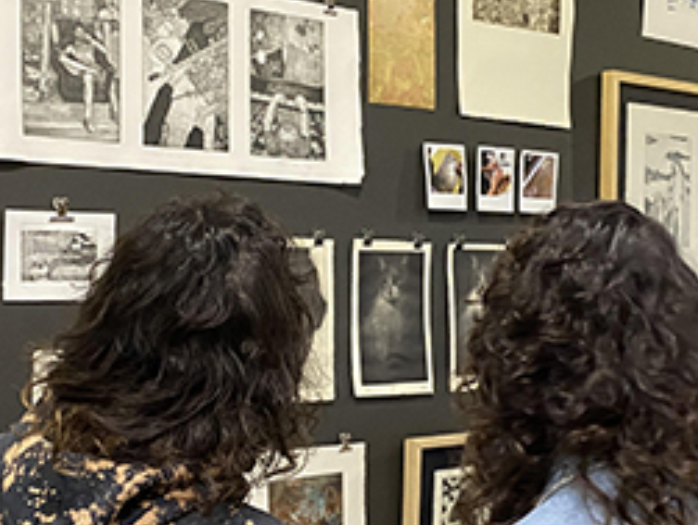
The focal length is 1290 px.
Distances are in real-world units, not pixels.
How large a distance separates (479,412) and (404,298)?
1.21 meters

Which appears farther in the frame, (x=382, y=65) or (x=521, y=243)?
(x=382, y=65)

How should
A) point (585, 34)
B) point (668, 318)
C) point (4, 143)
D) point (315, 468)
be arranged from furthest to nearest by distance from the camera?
point (585, 34) → point (315, 468) → point (4, 143) → point (668, 318)

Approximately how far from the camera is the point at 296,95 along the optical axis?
2272 millimetres

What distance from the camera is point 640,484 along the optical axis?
112 centimetres

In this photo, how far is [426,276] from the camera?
8.15 ft

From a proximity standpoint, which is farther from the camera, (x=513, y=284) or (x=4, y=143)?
(x=4, y=143)

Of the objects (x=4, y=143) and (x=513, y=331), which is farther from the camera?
(x=4, y=143)

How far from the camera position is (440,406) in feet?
8.28

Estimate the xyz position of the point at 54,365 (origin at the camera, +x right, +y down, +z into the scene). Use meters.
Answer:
(-0.28, 0.10, 1.24)

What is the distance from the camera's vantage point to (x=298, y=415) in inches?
49.5

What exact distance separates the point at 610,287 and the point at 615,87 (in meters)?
1.74

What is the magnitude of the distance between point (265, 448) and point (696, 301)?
0.43 m

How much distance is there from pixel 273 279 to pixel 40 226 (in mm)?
834

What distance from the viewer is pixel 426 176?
2.47 metres

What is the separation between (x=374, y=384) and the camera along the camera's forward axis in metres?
2.40

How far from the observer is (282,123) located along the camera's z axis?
7.39 feet

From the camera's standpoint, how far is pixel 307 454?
2268mm

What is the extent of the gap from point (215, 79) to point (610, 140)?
3.39ft

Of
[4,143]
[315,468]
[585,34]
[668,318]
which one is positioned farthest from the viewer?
[585,34]

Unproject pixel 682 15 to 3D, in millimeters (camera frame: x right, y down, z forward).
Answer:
(793, -587, 3029)

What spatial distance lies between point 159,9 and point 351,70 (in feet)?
1.34

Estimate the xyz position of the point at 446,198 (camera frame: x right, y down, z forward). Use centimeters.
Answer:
(19, -12, 251)
